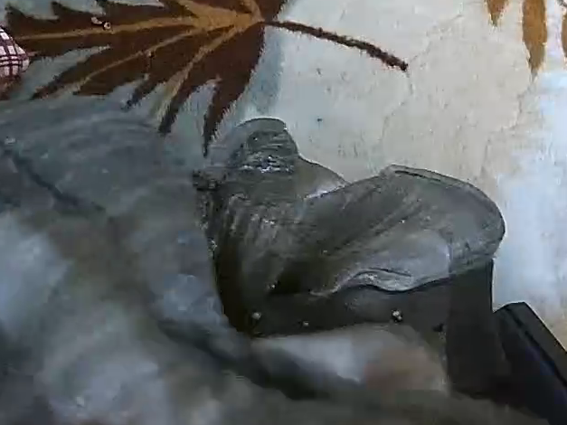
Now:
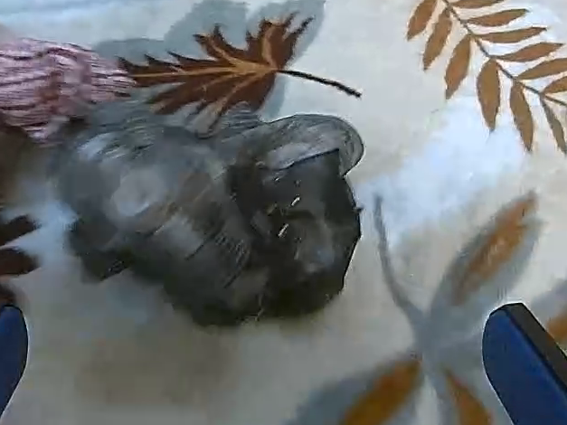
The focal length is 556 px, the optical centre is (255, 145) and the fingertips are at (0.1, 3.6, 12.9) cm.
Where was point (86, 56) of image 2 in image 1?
out of view
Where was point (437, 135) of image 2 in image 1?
[533, 136]
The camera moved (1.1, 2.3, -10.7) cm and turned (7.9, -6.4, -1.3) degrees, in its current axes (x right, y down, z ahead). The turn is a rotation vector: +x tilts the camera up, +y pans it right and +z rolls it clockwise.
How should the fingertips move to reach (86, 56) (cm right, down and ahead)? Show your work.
Match in image 1: out of view, so can't triangulate
Depth by eye ≈ 20.6 cm
Right of the camera ≈ -6.5 cm
Down from the camera ≈ -3.4 cm
Offset = (right, down, depth) - fingertips = (-6.5, -3.4, 20.6) - (0.1, 3.6, 12.9) = (-6.6, -7.0, 7.7) cm
Would the fingertips close on that exact spot? no
